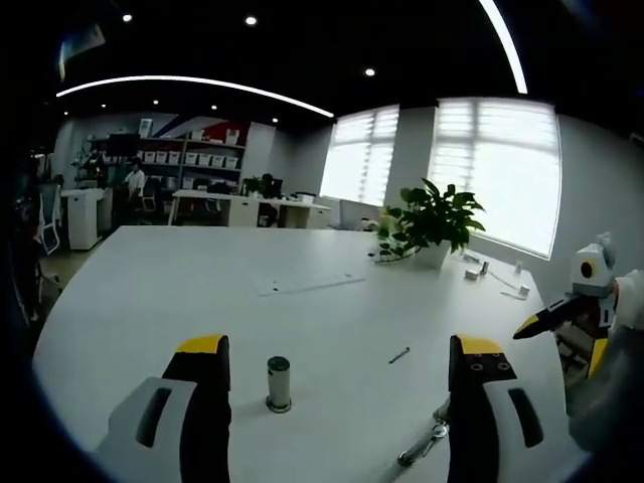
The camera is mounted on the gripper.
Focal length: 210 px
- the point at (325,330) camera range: 314 millimeters
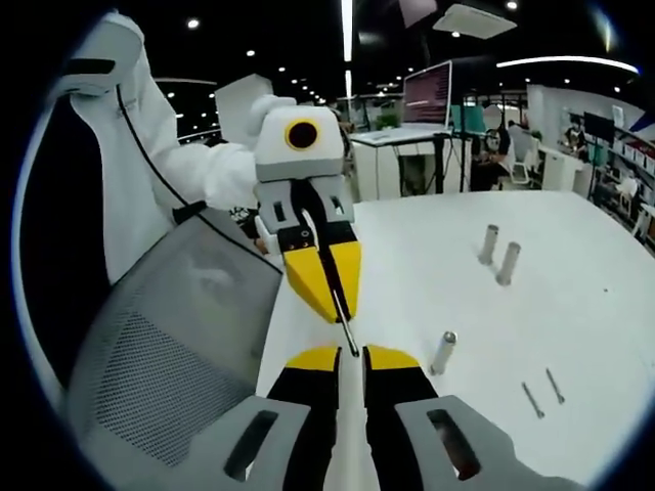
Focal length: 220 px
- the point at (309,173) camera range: 177 millimeters
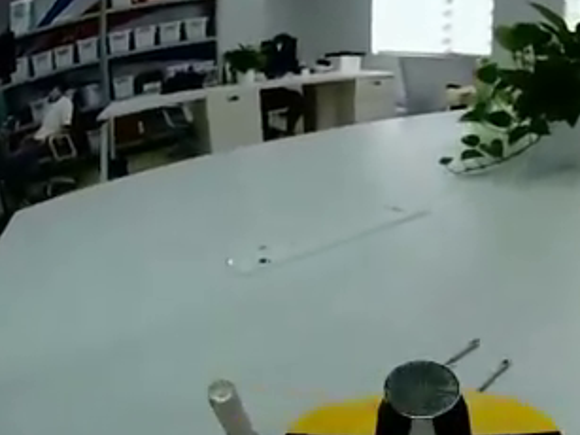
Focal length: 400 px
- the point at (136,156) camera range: 4547 millimeters
